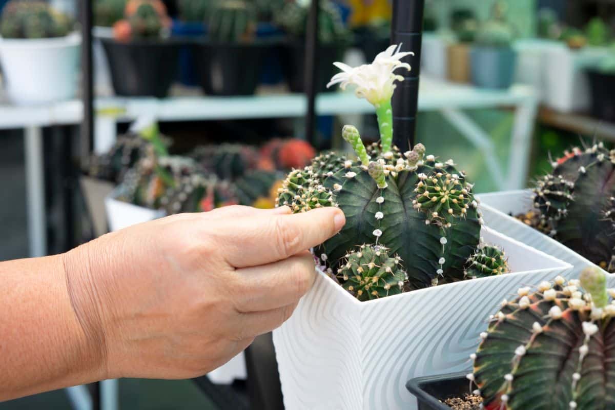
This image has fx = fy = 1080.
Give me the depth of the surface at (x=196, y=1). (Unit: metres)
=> 1.990 m or so.
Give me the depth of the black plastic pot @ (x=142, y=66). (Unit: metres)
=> 1.726 m or so.
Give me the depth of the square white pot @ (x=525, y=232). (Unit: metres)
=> 0.687 m or so.
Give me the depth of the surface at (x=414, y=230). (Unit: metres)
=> 0.609 m or so.
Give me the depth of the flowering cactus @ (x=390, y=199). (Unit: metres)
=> 0.609 m or so.
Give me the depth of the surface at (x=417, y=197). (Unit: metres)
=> 0.607 m or so.
